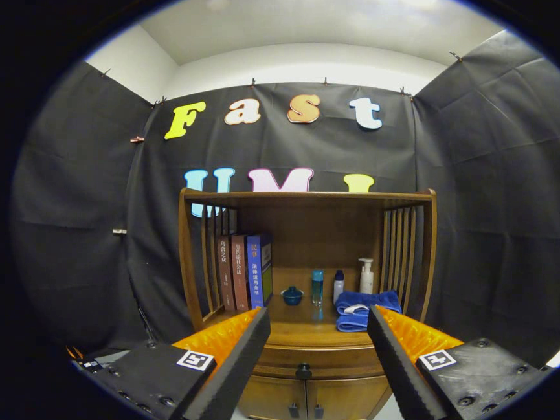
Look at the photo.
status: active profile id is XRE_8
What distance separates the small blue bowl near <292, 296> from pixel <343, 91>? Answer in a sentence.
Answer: In the real scene, the small blue bowl near <292, 296> and pixel <343, 91> are separated by 53.5 inches, point to point.
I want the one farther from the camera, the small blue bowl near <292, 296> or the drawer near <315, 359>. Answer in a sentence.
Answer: Between the small blue bowl near <292, 296> and the drawer near <315, 359>, the greater distance from the camera belongs to the small blue bowl.
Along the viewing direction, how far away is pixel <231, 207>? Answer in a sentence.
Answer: The distance from the camera to pixel <231, 207> is 26.5 inches.
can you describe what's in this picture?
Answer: a two-fingered gripper faces a wooden cabinet holding books, a few bottles, a small teal pot-like item and a blue cloth, with black sheeting and colorful letters on the wall behind it.
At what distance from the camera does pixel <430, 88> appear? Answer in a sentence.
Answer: The picture puts pixel <430, 88> at a depth of 34.5 inches.
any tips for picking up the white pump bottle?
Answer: grip it around the body rather than the pump top, and keep it upright.
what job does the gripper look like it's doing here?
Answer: maybe tidying or picking items off a shelf
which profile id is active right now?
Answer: the active profile id is XRE_8.
